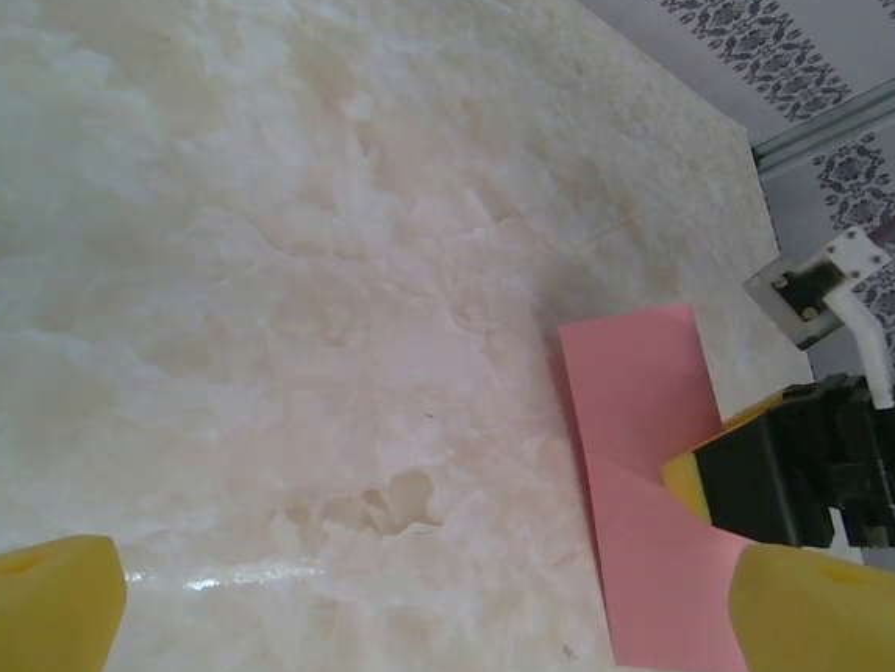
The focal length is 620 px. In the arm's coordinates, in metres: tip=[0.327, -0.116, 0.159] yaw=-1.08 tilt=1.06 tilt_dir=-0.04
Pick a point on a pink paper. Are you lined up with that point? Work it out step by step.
Pink paper: at (642, 394)
Spot straight below the gripper: (116, 583)
Error right in the image ≈ 0.239 m
Error up in the image ≈ 0.102 m
Image right, in the arm's axes = (cos(yaw), sin(yaw)) = (cos(-1.08), sin(-1.08)) = (0.471, -0.882)
Image up, in the arm's axes = (-sin(yaw), cos(yaw)) = (0.882, 0.471)
Move = error right × image right + error up × image up = 0.239 × (0.471, -0.882) + 0.102 × (0.882, 0.471) = (0.203, -0.163) m
Goal = tip + move = (0.327, -0.116) + (0.203, -0.163) = (0.530, -0.279) m
Length of the move = √(0.203² + (-0.163)²) = 0.260 m
Lined up (within 0.02 m)? 0.260 ≥ 0.02, so no
